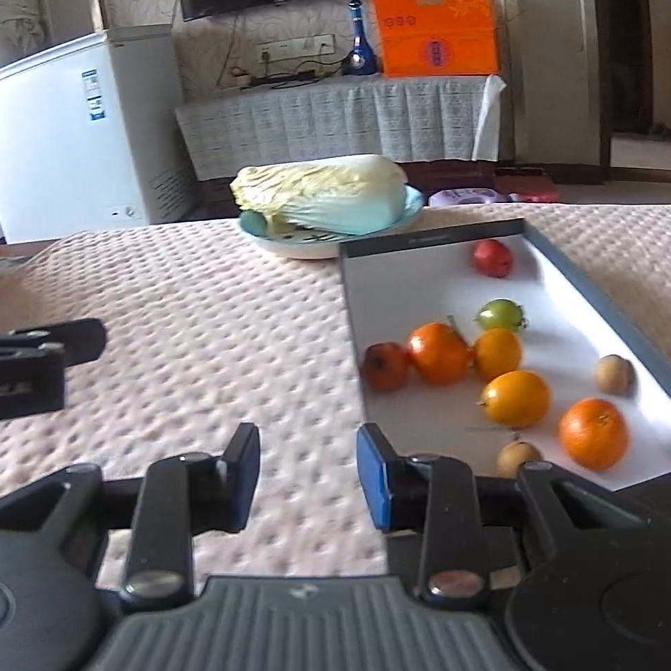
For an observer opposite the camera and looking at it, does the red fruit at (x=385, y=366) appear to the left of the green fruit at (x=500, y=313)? no
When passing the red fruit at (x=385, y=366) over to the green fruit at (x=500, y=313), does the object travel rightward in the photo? yes
